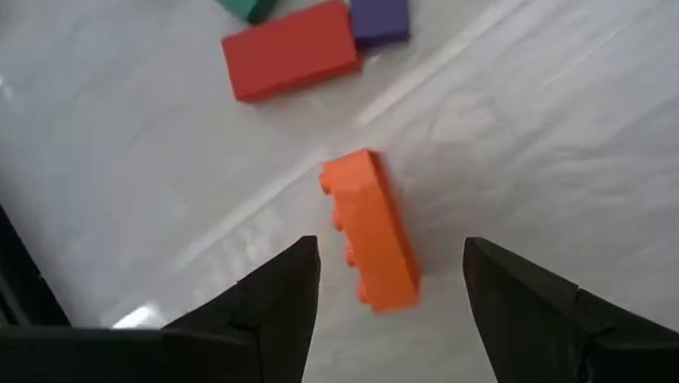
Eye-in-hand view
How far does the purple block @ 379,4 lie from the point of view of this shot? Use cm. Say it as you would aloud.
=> Sixteen centimetres.
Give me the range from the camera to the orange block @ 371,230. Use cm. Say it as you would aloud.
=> Fifteen centimetres.
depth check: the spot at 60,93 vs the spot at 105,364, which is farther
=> The spot at 60,93.
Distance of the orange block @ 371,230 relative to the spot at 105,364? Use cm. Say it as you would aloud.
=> Twelve centimetres.
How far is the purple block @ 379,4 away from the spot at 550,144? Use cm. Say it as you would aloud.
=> Ten centimetres.
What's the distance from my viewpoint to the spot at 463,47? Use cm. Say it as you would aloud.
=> Seventeen centimetres.
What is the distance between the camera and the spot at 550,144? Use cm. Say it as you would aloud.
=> Seventeen centimetres.
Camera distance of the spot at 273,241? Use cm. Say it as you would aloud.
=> Twenty centimetres.
